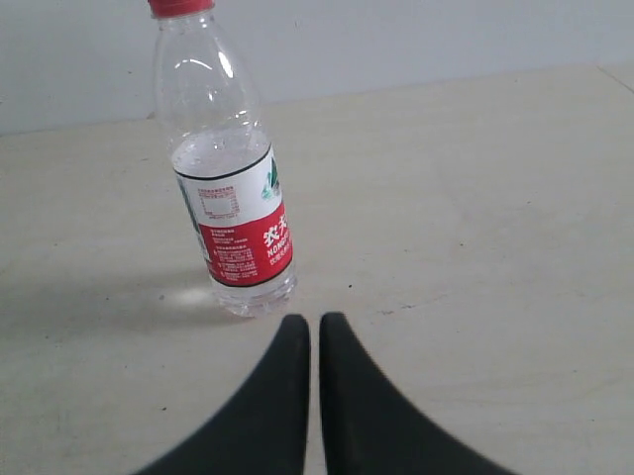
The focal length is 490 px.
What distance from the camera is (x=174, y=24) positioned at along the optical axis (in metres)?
0.250

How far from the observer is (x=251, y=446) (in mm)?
66

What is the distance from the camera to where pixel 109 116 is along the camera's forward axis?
0.694m

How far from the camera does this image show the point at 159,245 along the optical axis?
1.461 feet

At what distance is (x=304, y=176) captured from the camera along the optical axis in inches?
20.36

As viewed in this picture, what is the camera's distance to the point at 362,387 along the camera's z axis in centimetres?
8.2

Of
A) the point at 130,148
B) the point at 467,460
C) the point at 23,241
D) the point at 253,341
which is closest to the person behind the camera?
the point at 467,460

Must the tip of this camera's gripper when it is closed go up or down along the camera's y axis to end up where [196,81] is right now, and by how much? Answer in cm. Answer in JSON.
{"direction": "up", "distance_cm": 10.5}

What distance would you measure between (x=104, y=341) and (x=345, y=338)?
0.309 metres

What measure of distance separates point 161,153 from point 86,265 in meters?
0.205

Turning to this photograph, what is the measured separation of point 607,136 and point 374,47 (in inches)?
11.62

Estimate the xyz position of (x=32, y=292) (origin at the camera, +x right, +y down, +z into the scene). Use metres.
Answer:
(-0.237, 0.064, 0.413)

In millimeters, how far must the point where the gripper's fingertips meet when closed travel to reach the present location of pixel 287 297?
243

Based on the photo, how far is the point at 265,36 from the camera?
63.1 cm

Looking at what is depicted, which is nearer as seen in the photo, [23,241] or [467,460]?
[467,460]

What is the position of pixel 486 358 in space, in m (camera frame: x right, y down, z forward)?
(0.108, 0.090, 0.309)

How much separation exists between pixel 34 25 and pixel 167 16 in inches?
18.82

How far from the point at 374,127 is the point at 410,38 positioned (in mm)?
141

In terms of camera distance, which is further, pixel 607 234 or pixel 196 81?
pixel 607 234

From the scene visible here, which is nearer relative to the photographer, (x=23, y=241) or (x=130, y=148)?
(x=23, y=241)

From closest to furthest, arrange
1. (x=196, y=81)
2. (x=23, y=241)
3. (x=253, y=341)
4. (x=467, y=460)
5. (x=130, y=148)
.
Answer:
(x=467, y=460)
(x=196, y=81)
(x=253, y=341)
(x=23, y=241)
(x=130, y=148)

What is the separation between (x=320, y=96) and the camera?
2.243ft

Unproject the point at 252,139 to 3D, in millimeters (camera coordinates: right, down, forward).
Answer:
(-37, -45, 287)

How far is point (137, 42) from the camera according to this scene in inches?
24.80

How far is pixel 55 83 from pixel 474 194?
560mm

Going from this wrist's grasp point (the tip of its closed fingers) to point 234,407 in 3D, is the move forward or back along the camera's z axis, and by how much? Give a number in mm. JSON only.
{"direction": "back", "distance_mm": 43}

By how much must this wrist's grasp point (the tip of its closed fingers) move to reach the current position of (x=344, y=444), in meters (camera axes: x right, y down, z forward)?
(0.002, -0.002, -0.053)
